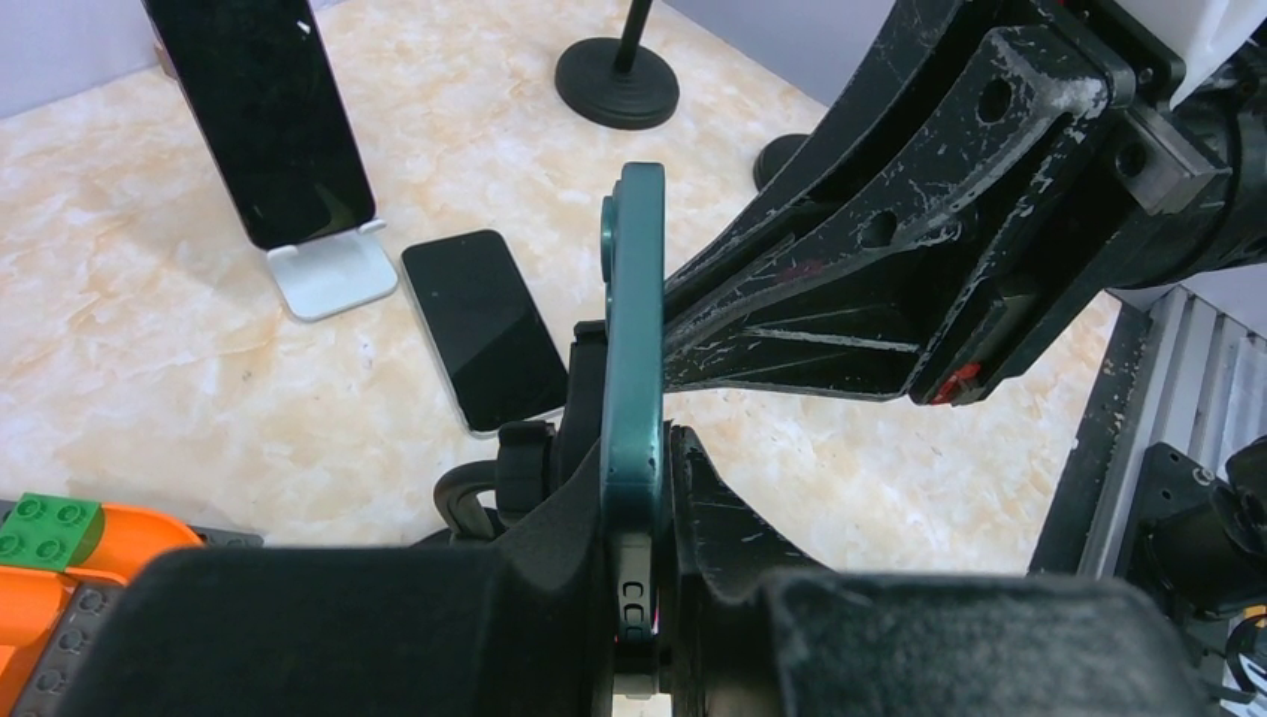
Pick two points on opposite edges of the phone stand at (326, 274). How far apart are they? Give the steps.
Physical size ≈ 6.6 cm
Endpoints: (279, 289), (385, 258)
Apparent size = √((385 - 279)² + (289 - 258)²) = 110 px
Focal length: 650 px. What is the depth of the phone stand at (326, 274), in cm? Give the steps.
Distance from the camera = focal length · physical size / apparent size = 650 · 6.6 / 110 = 39.0 cm
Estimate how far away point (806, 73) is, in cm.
69.6
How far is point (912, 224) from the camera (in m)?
0.134
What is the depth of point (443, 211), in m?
0.467
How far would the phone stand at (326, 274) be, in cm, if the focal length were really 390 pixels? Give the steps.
Distance from the camera = focal length · physical size / apparent size = 390 · 6.6 / 110 = 23.4 cm
